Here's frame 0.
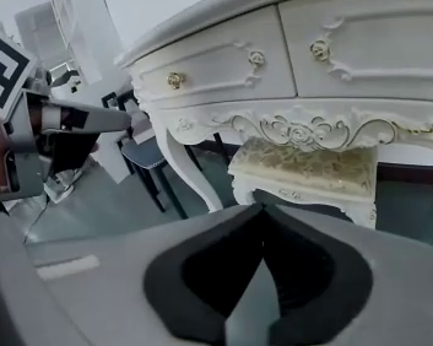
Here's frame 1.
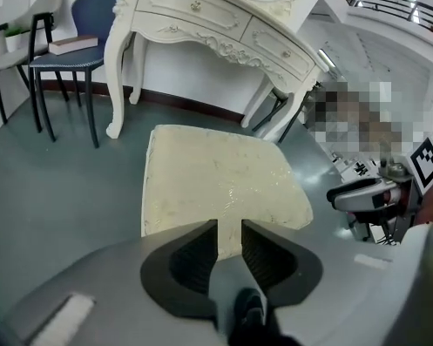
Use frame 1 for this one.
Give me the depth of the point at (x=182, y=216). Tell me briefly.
Roughly 16.4 cm from the viewpoint.
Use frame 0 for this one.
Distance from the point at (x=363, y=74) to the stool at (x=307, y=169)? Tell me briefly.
25.2 cm
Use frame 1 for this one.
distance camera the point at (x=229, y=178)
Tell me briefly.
22.5 cm, roughly.
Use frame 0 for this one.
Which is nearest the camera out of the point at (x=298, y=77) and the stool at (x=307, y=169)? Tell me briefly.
The point at (x=298, y=77), it seems.
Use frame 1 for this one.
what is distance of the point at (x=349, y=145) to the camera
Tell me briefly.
It's roughly 185.0 cm from the lens.
